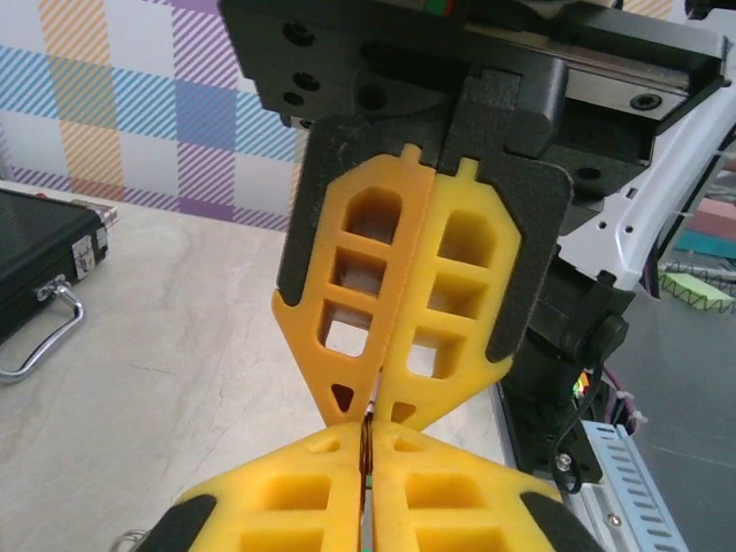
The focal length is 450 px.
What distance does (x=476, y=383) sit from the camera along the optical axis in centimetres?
9.1

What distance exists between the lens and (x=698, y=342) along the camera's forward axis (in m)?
0.58

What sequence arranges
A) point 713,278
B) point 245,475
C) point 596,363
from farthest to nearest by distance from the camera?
point 713,278, point 596,363, point 245,475

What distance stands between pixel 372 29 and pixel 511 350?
0.221ft

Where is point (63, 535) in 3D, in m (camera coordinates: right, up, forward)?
(-0.181, -0.157, 0.273)

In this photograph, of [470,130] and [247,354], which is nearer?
[470,130]

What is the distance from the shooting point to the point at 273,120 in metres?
0.65

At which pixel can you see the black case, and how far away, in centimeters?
[35,246], 40.4 centimeters

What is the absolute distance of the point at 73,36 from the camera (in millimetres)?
603

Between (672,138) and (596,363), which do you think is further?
(596,363)

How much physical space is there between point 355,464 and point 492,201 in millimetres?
53

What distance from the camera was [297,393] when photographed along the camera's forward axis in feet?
1.30

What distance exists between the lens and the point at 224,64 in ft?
2.01

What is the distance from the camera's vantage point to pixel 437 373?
9.6cm

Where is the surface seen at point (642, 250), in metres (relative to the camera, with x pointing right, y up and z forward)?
(0.214, 0.021, 0.341)

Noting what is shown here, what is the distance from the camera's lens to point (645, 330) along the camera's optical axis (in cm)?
58.4

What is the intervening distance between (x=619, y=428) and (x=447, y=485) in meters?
0.44

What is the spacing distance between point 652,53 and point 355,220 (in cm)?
6.8
